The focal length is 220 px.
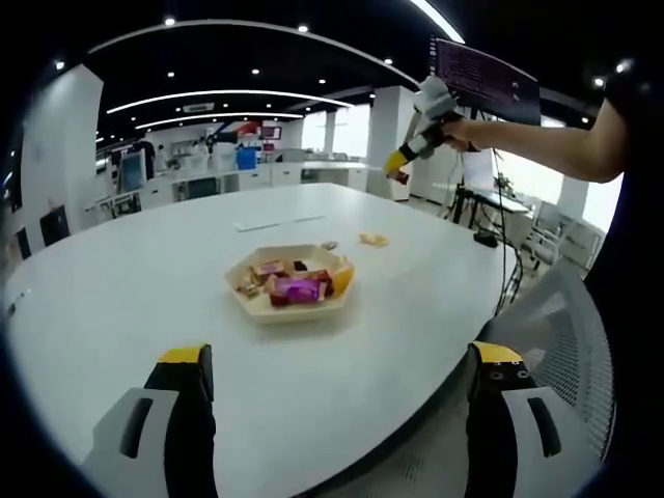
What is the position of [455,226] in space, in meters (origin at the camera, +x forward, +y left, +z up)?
(0.736, -0.436, 0.093)

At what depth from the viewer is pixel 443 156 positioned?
155.21 inches

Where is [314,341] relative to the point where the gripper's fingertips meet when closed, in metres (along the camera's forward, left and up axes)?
(0.127, 0.027, -0.060)

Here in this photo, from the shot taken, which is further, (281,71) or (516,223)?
(281,71)

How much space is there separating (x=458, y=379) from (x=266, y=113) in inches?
271.90

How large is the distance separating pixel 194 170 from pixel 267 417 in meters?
2.419

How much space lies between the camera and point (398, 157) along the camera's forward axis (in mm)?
347

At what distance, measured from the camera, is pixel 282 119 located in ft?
17.730

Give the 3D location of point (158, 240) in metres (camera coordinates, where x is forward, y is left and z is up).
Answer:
(0.474, 0.525, 0.033)

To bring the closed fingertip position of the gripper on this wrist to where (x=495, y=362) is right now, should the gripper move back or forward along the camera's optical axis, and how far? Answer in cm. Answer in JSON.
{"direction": "back", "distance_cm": 5.3}

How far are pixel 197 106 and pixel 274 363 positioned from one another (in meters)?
6.540

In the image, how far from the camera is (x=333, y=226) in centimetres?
62.5

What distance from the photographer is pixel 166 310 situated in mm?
254

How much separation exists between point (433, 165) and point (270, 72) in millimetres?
3991

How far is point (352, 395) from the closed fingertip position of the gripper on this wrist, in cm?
11.5

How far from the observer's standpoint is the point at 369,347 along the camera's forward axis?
24.9cm

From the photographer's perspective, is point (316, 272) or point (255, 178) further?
point (255, 178)

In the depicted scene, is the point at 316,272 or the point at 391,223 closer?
the point at 316,272

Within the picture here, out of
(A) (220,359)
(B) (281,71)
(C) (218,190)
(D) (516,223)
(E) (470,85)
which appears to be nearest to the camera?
(A) (220,359)

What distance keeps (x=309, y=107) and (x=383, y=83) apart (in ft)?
8.245

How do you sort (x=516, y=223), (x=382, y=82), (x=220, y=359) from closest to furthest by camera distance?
(x=220, y=359), (x=516, y=223), (x=382, y=82)

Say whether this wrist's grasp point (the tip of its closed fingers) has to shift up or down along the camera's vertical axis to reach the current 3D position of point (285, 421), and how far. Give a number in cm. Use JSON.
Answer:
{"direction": "down", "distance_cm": 10.6}

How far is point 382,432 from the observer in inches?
5.81

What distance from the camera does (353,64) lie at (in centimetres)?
290.4

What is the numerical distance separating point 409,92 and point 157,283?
15.730 ft

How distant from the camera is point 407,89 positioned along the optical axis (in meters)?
3.322

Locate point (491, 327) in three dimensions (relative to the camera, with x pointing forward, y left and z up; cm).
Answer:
(27.4, -24.3, -12.1)
